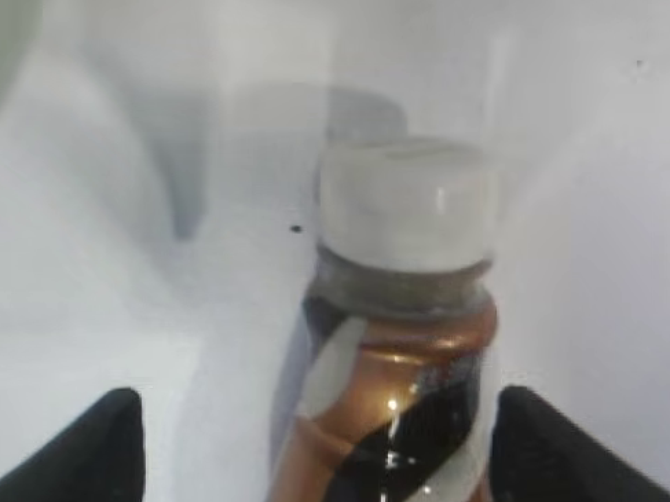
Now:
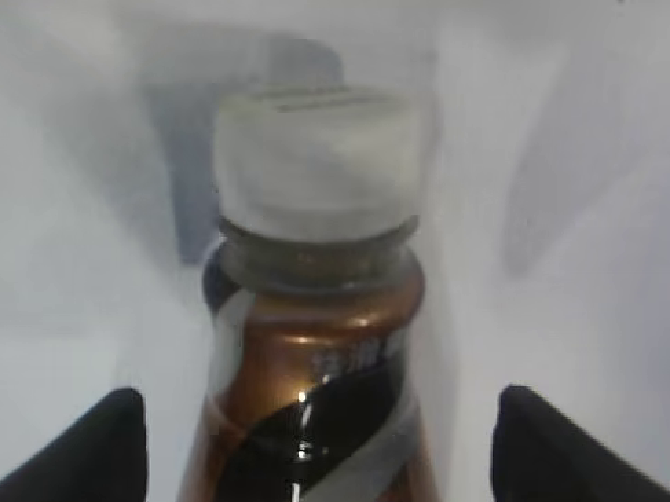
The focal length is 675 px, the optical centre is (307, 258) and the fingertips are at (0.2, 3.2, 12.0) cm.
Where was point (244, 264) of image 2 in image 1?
[348, 293]
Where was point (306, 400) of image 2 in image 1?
[395, 413]
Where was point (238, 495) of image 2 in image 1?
out of view
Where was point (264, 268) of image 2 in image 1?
[368, 296]
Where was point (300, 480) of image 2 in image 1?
[388, 489]
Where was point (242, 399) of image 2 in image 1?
[349, 413]
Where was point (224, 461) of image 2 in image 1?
[330, 474]
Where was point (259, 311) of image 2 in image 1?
[367, 332]
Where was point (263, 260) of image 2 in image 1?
[368, 288]
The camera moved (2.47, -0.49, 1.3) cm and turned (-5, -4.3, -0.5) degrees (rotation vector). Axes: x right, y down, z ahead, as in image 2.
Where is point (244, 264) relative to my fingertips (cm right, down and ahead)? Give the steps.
Same point in image 1: (348, 293)
Lens distortion: small
Corrected for the turn = (348, 293) rotated by (5, 4.3, 0.5) degrees = (399, 235)
Shift in x = 399 - 244 = 155 px
Pixels from centre = 399 - 307 = 92 px
Depth = (focal length · move right - pixels from centre · move ahead) / shift = (675 · 2.47 - 92 · 1.3) / 155 = (1667.25 - 119.6) / 155 = 1547.65 / 155 = 10.0 cm
Right of the camera = (x - centre x) · depth / focal length = (244 - 307) · 10.0 / 675 = -0.9 cm
Down from the camera = (y - centre y) · depth / focal length = (264 - 258) · 10.0 / 675 = 0.1 cm
From the fingertips = (right, down, depth) - fingertips = (-0.9, 0.1, 10.0) - (0.2, 3.2, 12.0) = (-1.1, -3.1, -2.0) cm
Would the fingertips close on that exact spot? no
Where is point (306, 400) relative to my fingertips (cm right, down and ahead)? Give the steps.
Same point in image 1: (395, 413)
Lens distortion: small
Corrected for the turn = (395, 413) rotated by (5, 4.3, 0.5) degrees = (444, 355)
Shift in x = 444 - 306 = 138 px
Pixels from centre = 444 - 307 = 137 px
Depth = (focal length · move right - pixels from centre · move ahead) / shift = (675 · 2.47 - 137 · 1.3) / 138 = (1667.25 - 178.1) / 138 = 1489.15 / 138 = 10.8 cm
Right of the camera = (x - centre x) · depth / focal length = (306 - 307) · 10.8 / 675 = 0.0 cm
Down from the camera = (y - centre y) · depth / focal length = (400 - 258) · 10.8 / 675 = 2.3 cm
From the fingertips = (right, down, depth) - fingertips = (0.0, 2.3, 10.8) - (0.2, 3.2, 12.0) = (-0.2, -0.9, -1.2) cm
Would the fingertips close on that exact spot? maybe
